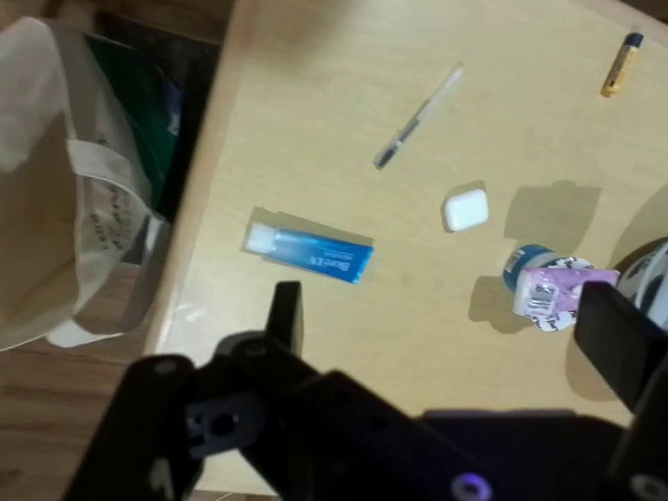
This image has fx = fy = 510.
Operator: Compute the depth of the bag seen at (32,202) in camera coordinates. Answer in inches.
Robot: about 28.5in
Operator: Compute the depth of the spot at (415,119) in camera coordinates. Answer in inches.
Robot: about 22.5in
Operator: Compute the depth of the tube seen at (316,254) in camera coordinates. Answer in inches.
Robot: about 23.1in
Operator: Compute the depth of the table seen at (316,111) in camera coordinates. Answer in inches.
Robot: about 21.6in
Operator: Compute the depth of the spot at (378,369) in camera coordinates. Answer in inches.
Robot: about 27.1in
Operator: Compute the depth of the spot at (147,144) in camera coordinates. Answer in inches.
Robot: about 26.8in
